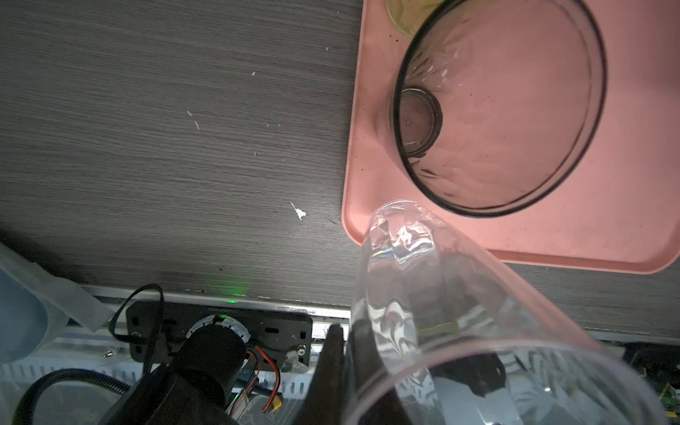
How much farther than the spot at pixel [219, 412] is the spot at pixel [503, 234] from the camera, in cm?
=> 6.7cm
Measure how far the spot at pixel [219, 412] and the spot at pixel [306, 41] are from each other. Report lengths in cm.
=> 30.0cm
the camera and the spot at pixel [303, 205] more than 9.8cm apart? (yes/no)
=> Yes
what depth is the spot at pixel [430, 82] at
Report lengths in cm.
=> 22.0cm
